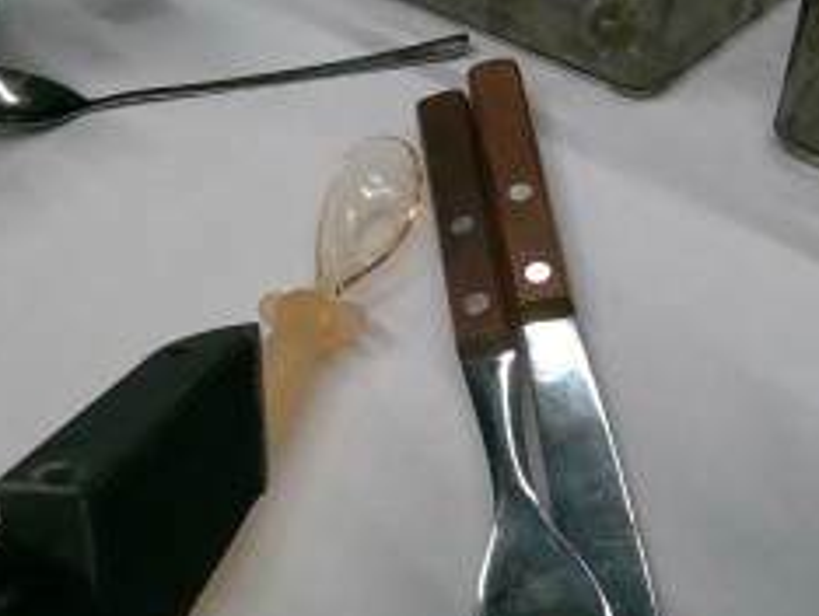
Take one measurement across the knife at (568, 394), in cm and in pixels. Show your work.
Physical size ≈ 1.3 cm
Endpoints: (535, 403), (596, 388)
Size in the image = √((596 − 535)² + (403 − 388)²) = 63 px
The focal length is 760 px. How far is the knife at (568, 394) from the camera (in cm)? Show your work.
Distance = focal length × physical size / size in the image = 760 × 1.3 / 63 = 15.7 cm
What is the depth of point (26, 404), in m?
0.175
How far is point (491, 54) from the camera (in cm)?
25.6
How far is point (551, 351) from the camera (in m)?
0.166
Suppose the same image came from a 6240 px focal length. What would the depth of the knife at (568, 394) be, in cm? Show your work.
Distance = focal length × physical size / size in the image = 6240 × 1.3 / 63 = 128.8 cm
